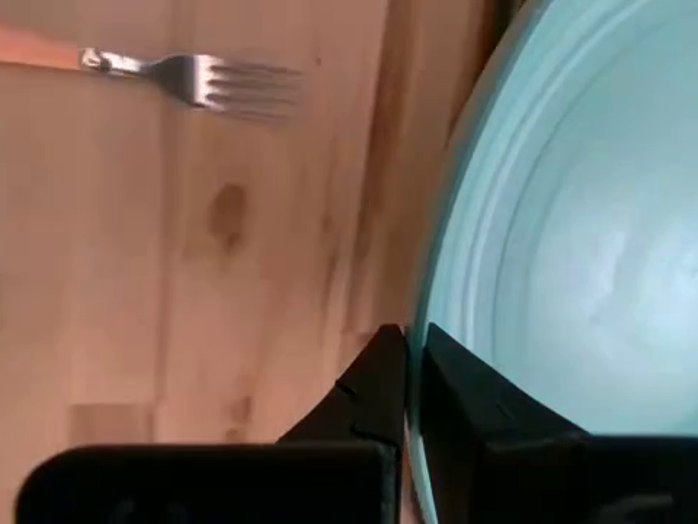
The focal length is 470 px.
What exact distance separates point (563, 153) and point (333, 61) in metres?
0.13

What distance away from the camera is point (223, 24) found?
8.69 inches

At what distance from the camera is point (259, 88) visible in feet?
0.76

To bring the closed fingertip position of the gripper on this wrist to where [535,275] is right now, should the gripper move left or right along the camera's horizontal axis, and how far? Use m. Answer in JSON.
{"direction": "right", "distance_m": 0.050}

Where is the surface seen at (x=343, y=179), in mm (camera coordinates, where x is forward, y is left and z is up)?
(252, 2, 44)

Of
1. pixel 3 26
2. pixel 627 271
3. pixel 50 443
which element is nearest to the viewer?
pixel 627 271

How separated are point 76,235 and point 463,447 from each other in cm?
21.5

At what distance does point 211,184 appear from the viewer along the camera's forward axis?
234mm

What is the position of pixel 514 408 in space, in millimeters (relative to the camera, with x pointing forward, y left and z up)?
(66, -24, -21)

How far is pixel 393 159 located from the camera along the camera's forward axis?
0.26 metres

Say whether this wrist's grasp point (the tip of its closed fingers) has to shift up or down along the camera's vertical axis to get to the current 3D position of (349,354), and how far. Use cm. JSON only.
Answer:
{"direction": "down", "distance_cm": 3.5}

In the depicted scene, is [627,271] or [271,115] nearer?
[627,271]

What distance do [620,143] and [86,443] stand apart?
27.5cm

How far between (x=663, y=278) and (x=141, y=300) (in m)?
0.23

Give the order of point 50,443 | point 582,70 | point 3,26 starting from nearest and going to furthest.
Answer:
point 582,70 → point 3,26 → point 50,443

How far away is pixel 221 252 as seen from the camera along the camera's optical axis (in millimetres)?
242

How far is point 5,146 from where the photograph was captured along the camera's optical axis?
208 millimetres

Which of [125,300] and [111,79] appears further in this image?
[125,300]

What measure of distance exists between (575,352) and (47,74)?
246 mm

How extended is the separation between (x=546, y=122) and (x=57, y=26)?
0.20 metres

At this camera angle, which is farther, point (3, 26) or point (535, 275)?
point (3, 26)

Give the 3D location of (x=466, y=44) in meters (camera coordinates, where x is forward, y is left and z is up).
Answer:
(0.253, -0.064, 0.118)

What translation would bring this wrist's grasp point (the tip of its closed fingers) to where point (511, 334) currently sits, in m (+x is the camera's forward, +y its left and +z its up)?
(0.049, -0.041, -0.005)

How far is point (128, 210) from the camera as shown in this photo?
226mm

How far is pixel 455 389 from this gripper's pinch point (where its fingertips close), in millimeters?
36

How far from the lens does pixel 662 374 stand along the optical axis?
0.19 metres

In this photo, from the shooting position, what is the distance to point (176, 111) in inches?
8.78
